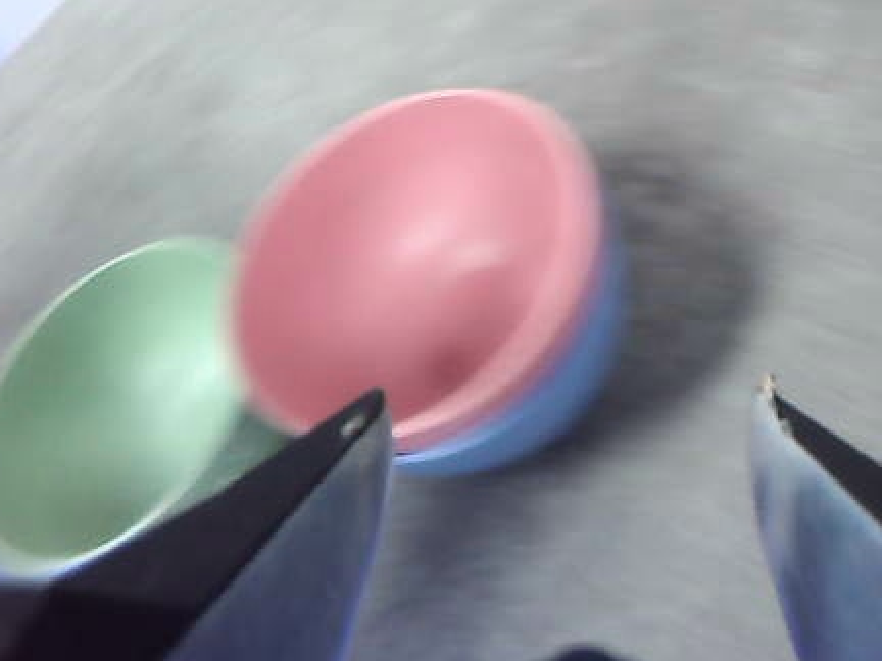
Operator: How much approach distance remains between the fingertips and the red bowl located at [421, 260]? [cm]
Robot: It's 26.5 cm.
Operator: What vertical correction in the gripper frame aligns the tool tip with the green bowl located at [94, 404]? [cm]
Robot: It's 16.0 cm down.
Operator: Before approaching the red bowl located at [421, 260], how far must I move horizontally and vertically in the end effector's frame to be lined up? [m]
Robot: It's 0.067 m to the left and 0.087 m down in the gripper's frame.
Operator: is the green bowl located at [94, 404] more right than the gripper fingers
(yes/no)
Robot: No
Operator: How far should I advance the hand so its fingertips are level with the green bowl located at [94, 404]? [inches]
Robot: 10.4 in ahead.
